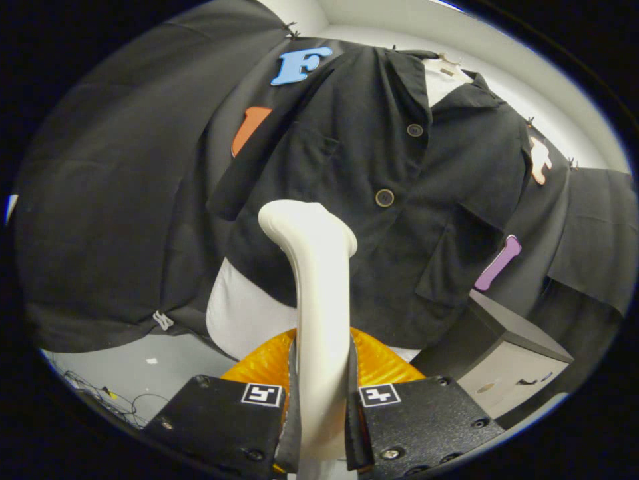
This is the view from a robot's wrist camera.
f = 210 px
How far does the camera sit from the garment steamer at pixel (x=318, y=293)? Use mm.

115 millimetres

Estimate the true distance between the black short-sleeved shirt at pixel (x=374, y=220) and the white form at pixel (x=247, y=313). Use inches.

8.6 inches

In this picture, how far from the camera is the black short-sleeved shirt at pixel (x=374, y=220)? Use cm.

25.1 centimetres

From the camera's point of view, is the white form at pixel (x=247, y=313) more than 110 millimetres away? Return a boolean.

true

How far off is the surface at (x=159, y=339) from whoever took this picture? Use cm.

86.1 centimetres

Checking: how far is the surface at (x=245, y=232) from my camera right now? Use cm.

26.2 centimetres

